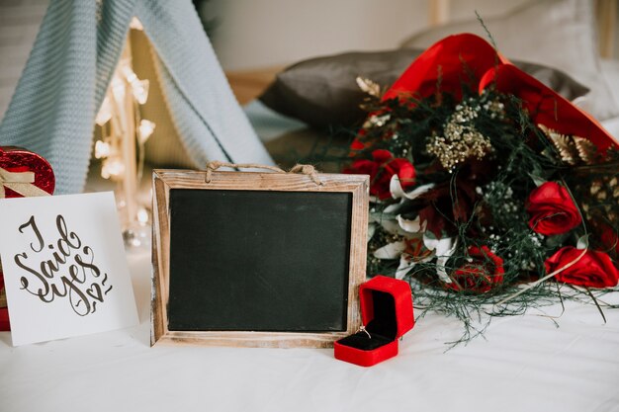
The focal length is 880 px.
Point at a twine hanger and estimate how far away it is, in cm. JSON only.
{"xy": [258, 166], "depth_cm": 93.1}
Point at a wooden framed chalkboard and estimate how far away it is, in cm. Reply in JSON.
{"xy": [256, 257], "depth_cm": 93.4}
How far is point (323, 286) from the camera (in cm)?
93.5
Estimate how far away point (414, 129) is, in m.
1.173
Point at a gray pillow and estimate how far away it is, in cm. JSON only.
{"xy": [343, 96], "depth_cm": 144.3}
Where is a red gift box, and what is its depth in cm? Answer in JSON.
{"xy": [379, 322], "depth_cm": 93.0}
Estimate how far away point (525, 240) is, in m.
1.051
